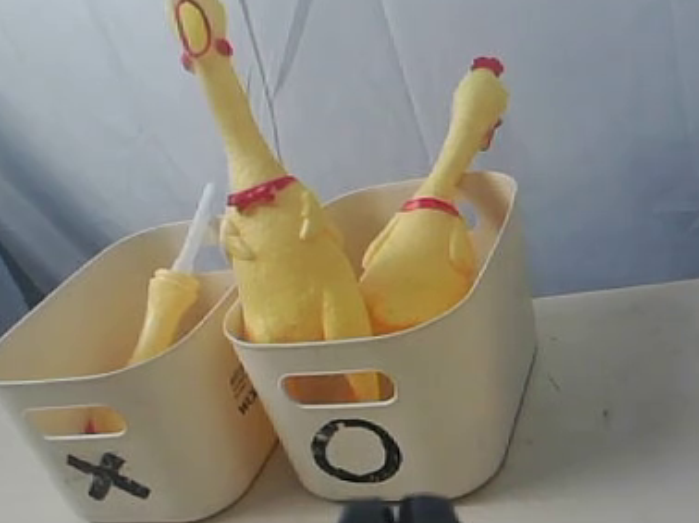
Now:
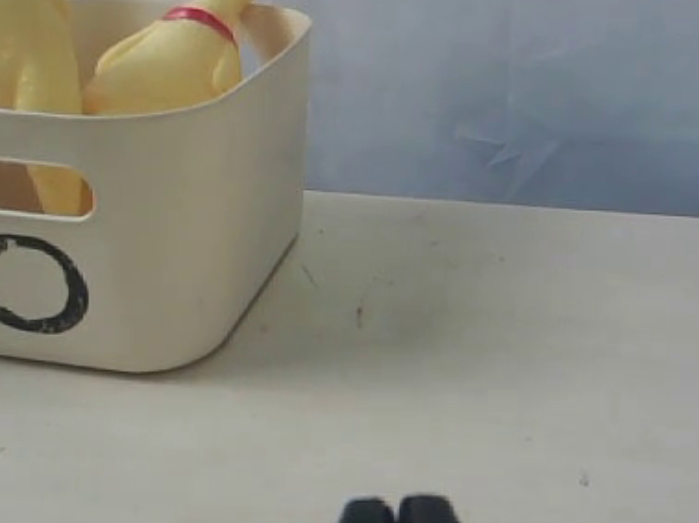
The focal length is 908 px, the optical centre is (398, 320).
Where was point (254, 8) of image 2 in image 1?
[466, 176]
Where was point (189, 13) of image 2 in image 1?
[421, 203]
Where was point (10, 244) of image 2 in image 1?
[340, 426]
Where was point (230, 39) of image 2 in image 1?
[455, 214]
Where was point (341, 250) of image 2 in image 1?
[575, 354]
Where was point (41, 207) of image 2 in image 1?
[358, 398]
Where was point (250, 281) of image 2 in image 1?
[511, 406]
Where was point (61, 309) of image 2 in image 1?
[382, 465]
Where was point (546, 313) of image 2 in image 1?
out of view
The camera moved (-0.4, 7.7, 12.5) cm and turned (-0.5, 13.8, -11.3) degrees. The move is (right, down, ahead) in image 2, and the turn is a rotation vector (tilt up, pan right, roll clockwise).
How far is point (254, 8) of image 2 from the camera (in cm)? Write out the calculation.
Same point in image 1: (466, 176)
Lens distortion: small
Without the rotation = (466, 176) rotated by (0.5, -13.8, 11.3) degrees = (275, 161)
Shift in y = 161 - 8 = 153 px
Pixels from centre = 161 - 320 = -159 px
Depth = (focal length * move down - pixels from centre * move ahead) / shift = (908 * 7.7 - (-159) * 12.5) / 153 = (6991.6 - (-1987.5)) / 153 = 8979.1 / 153 = 58.7 cm
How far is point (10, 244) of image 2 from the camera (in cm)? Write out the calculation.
Same point in image 1: (340, 426)
Lens distortion: small
Without the rotation = (340, 426) rotated by (0.5, -13.8, 11.3) degrees = (94, 387)
Shift in y = 387 - 244 = 143 px
Pixels from centre = 387 - 320 = 67 px
Depth = (focal length * move down - pixels from centre * move ahead) / shift = (908 * 7.7 - 67 * 12.5) / 143 = (6991.6 - 837.5) / 143 = 6154.1 / 143 = 43.0 cm
